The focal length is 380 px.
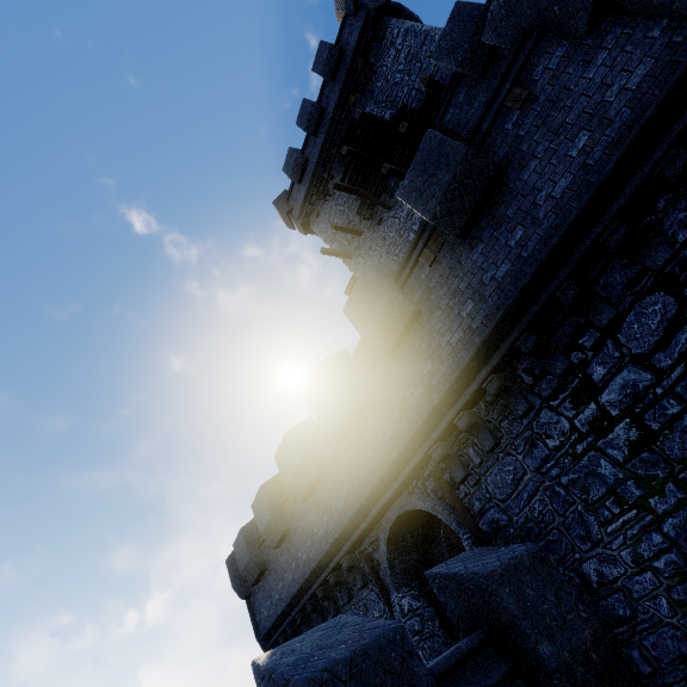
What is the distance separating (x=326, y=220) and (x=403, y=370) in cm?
1384

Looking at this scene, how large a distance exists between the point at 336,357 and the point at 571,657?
305 inches

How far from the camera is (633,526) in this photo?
18.2 ft

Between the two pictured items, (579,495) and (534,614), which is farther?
(579,495)

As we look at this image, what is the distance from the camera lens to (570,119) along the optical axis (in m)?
5.85

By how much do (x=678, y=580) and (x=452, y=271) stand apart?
18.7 feet

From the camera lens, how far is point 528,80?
638 centimetres

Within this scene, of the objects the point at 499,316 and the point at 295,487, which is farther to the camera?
the point at 295,487

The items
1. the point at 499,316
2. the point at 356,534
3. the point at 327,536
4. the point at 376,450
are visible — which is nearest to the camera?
the point at 499,316

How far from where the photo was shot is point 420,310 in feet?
26.7

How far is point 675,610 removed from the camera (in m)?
5.16

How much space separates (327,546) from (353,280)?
12.5 metres

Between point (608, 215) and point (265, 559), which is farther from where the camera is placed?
point (265, 559)

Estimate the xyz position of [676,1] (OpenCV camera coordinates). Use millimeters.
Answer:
(4081, -4174, 4772)

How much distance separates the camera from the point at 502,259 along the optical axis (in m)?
6.72

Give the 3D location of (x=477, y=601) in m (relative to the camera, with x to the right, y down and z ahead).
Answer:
(1.92, 3.68, 5.41)

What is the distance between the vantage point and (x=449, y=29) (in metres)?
10.5

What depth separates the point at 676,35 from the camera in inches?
192

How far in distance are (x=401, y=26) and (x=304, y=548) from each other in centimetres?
2025

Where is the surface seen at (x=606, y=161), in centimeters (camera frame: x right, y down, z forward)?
(372, -256, 547)

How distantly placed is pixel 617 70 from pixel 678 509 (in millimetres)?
6056

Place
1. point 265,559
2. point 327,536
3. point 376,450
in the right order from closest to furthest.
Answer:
point 376,450 < point 327,536 < point 265,559

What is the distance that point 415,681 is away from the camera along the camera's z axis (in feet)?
12.7
